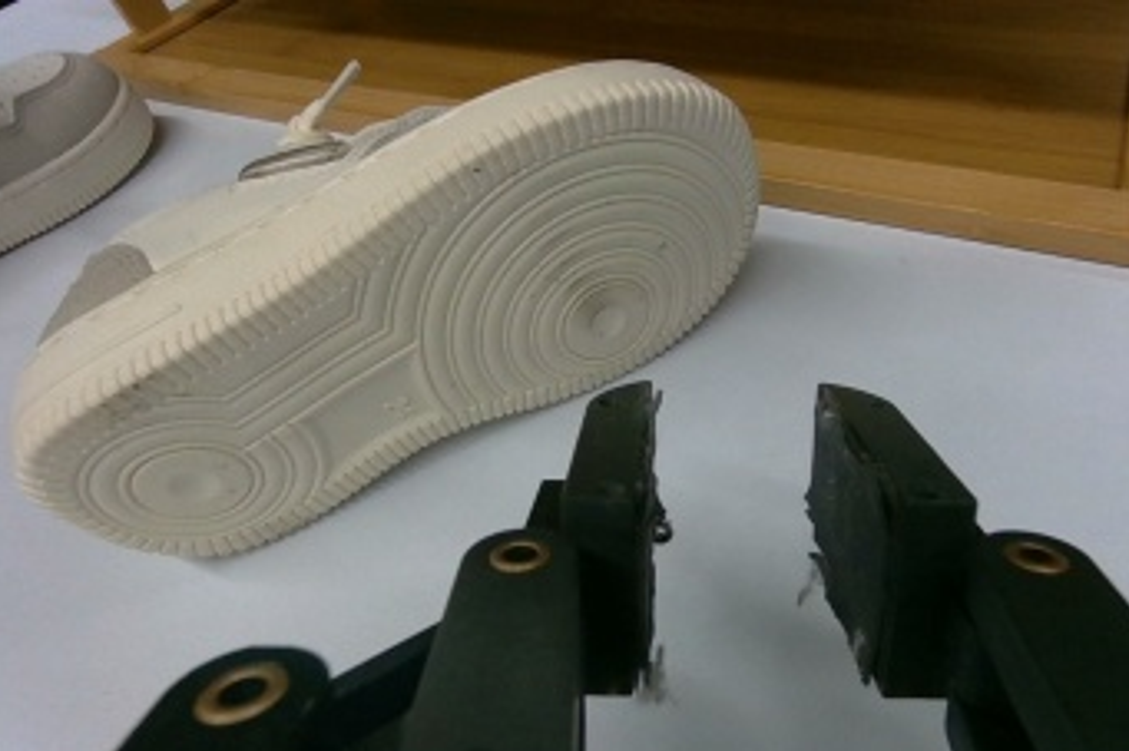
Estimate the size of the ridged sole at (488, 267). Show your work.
Actual size ≈ 15.5 cm
Endpoints: (35, 494), (749, 137)
Apparent size = √((749 - 35)² + (494 - 137)²) = 798 px
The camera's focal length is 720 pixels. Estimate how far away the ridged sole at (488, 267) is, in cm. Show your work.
Depth = focal length × actual size / apparent size = 720 × 15.5 / 798 = 14.0 cm
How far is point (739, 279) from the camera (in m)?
0.204
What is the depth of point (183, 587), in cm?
16.2
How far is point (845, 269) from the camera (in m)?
0.202
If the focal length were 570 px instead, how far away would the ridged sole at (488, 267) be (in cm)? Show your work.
Depth = focal length × actual size / apparent size = 570 × 15.5 / 798 = 11.1 cm
